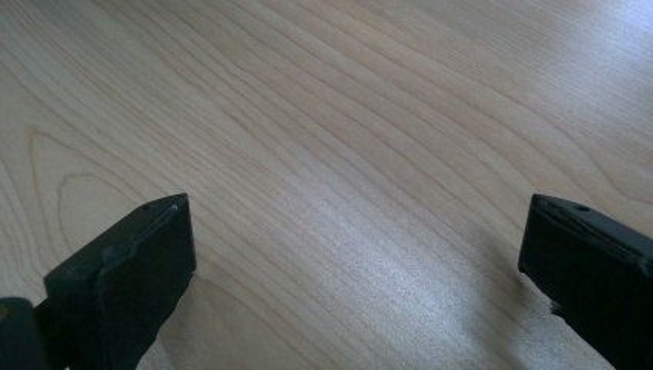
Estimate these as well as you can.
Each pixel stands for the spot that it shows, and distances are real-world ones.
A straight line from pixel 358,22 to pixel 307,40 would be 0.026 m long.
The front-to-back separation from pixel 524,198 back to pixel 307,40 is 0.036 m.
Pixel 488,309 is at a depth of 0.096 m.
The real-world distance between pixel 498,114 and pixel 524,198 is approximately 0.035 m.
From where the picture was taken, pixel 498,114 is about 0.127 m away.
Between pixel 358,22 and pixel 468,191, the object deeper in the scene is pixel 358,22.
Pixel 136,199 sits 0.114 m from the camera.
